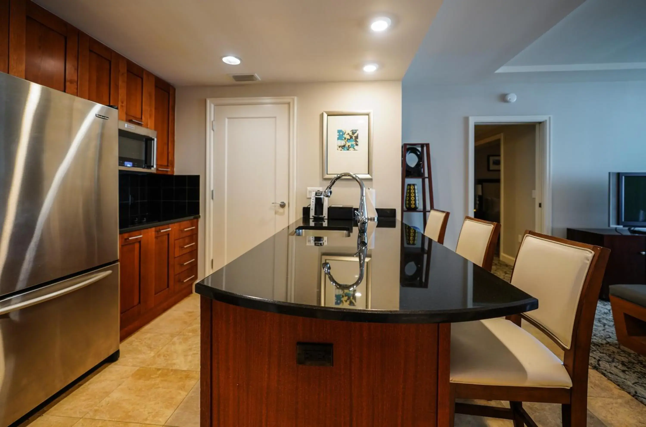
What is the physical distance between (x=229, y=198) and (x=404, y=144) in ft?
6.45

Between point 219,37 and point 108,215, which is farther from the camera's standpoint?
point 219,37

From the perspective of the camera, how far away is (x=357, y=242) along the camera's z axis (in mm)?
1414

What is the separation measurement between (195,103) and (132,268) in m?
1.80

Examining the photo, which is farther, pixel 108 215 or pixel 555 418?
pixel 108 215

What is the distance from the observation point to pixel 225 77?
291 centimetres

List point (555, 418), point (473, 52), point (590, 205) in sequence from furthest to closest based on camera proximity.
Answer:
point (590, 205)
point (473, 52)
point (555, 418)

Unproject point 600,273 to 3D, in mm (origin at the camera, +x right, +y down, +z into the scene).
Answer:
(757, 164, 838)

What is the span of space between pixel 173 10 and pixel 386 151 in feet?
6.58

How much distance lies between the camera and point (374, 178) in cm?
301

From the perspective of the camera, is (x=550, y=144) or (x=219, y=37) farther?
(x=550, y=144)

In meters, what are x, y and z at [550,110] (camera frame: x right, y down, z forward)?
(2.59, -1.17, 3.49)

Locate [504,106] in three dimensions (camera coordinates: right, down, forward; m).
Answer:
(2.08, -1.22, 3.52)

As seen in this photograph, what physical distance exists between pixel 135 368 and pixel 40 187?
1170mm

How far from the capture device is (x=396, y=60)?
2.48 metres

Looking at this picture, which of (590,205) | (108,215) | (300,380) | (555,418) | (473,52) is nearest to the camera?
(300,380)

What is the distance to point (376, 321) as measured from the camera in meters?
0.59

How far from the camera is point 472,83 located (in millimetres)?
3488

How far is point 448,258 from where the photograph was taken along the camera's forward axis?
1.07 m

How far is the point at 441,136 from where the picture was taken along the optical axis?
357 centimetres

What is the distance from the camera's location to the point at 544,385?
0.86m

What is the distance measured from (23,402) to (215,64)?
98.3 inches

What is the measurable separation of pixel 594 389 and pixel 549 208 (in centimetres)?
235
